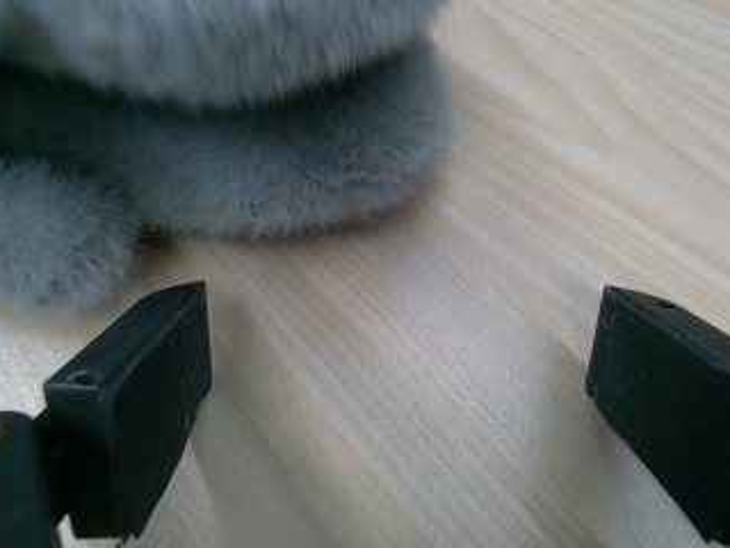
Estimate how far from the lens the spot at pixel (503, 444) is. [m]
0.099 m or so.
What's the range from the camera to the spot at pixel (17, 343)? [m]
Around 0.106 m.
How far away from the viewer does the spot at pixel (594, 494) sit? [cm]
9.5 cm, roughly.
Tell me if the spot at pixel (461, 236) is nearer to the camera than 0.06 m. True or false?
false
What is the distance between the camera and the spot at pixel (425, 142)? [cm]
About 12.6 cm from the camera.
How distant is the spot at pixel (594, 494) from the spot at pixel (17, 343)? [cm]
roughly 12.4 cm
